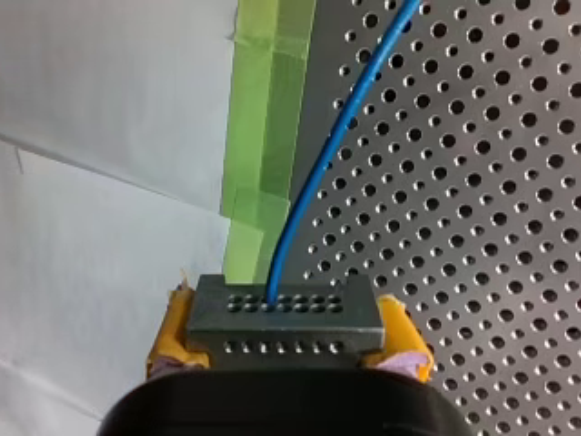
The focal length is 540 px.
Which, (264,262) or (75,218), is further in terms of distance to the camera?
(75,218)

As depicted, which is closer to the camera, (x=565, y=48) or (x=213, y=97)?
(x=565, y=48)

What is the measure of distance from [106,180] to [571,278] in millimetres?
334

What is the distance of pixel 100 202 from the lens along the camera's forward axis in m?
0.437

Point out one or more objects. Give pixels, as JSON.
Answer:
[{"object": "grey connector", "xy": [285, 315]}, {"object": "blue cable", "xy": [325, 155]}]

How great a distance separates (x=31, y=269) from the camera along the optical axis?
0.491 meters

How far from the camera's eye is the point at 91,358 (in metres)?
0.499

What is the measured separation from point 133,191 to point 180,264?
0.067 metres

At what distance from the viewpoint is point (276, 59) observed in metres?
0.354

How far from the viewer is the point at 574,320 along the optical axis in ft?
1.114

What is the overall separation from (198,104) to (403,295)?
19.2cm

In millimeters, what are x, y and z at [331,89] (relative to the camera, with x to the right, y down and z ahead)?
(26, -81, 349)

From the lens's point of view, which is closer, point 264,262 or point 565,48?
point 565,48

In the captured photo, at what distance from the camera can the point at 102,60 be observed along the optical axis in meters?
0.400

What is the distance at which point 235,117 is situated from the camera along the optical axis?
1.227 ft

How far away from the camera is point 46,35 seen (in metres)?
0.412

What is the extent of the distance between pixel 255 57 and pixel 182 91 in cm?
6.0

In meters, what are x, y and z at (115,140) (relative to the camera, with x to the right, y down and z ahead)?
(-0.133, -0.059, 0.415)
